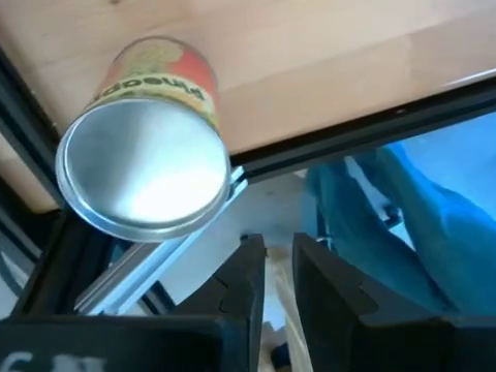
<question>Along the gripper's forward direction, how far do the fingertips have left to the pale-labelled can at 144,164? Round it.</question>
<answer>Approximately 3 centimeters</answer>
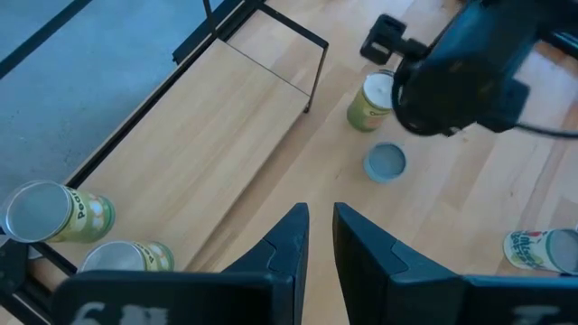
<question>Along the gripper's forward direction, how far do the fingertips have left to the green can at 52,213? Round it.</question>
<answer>Approximately 18 centimeters</answer>
